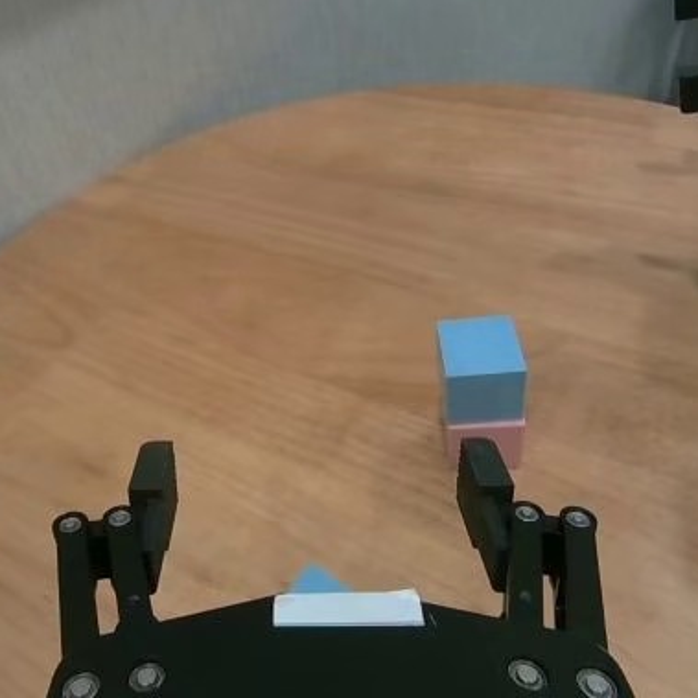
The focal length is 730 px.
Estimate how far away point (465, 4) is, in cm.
77.7
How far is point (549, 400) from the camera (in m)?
0.33
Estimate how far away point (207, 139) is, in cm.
55.2
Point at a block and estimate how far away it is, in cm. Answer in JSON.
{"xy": [483, 361], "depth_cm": 27.5}
